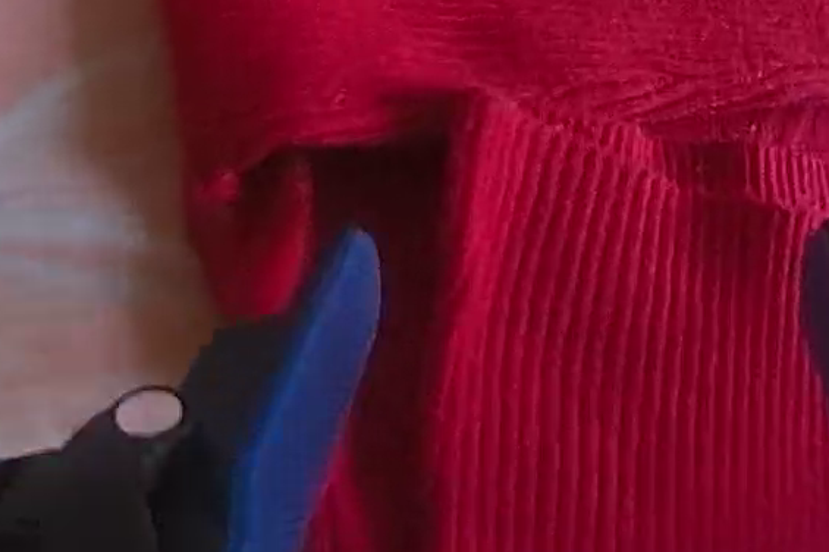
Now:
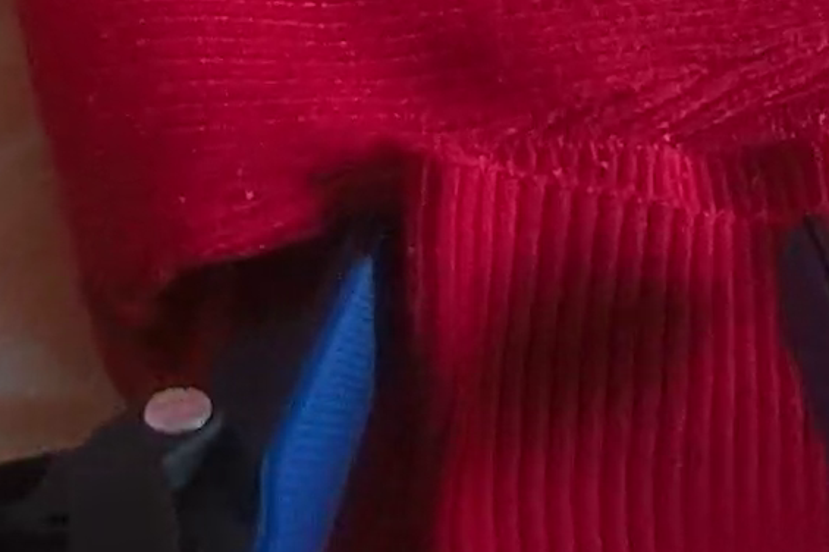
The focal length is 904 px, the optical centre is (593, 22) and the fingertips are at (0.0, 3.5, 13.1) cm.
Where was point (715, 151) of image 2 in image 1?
[670, 139]
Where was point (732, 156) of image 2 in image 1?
[683, 145]
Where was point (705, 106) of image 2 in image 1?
[667, 104]
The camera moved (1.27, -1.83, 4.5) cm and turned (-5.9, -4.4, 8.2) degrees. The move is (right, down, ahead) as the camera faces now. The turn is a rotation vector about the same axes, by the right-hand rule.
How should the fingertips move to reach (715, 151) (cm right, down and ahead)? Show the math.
Same point in image 1: (670, 139)
Lens distortion: small
Corrected for the turn = (670, 139) rotated by (5.9, 4.4, -8.2) degrees = (749, 29)
Shift in y = 29 - 151 = -122 px
Pixels from centre = 29 - 22 = 7 px
Depth = (focal length · move down - pixels from centre · move ahead) / shift = (904 · (-1.83) - 7 · 4.5) / (-122) = (-1654.32 - 31.5) / (-122) = -1685.82 / (-122) = 13.8 cm
Right of the camera = (x - centre x) · depth / focal length = (715 - 593) · 13.8 / 904 = 1.9 cm
Down from the camera = (y - centre y) · depth / focal length = (151 - 22) · 13.8 / 904 = 2.0 cm
Offset = (right, down, depth) - fingertips = (1.9, 2.0, 13.8) - (0.0, 3.5, 13.1) = (1.9, -1.5, 0.7) cm
Between the fingers? maybe
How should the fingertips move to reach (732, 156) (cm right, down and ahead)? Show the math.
Same point in image 1: (683, 145)
Lens distortion: small
Corrected for the turn = (683, 145) rotated by (5.9, 4.4, -8.2) degrees = (763, 33)
Shift in y = 33 - 156 = -123 px
Pixels from centre = 33 - 22 = 11 px
Depth = (focal length · move down - pixels from centre · move ahead) / shift = (904 · (-1.83) - 11 · 4.5) / (-123) = (-1654.32 - 49.5) / (-123) = -1703.82 / (-123) = 13.9 cm
Right of the camera = (x - centre x) · depth / focal length = (732 - 593) · 13.9 / 904 = 2.1 cm
Down from the camera = (y - centre y) · depth / focal length = (156 - 22) · 13.9 / 904 = 2.1 cm
Offset = (right, down, depth) - fingertips = (2.1, 2.1, 13.9) - (0.0, 3.5, 13.1) = (2.1, -1.4, 0.8) cm
Between the fingers? maybe
